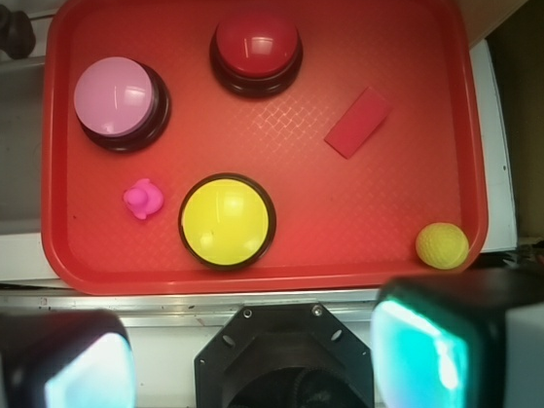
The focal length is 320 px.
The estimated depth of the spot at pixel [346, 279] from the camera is 0.282 meters.
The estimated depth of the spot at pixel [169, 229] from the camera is 0.288 meters.
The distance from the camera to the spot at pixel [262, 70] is 0.279 meters.
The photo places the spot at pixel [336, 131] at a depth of 0.303 meters.
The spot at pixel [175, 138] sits 0.297 meters from the camera.
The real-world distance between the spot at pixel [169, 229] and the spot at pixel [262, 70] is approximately 0.163 meters.
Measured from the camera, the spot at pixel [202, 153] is 0.297 meters away.
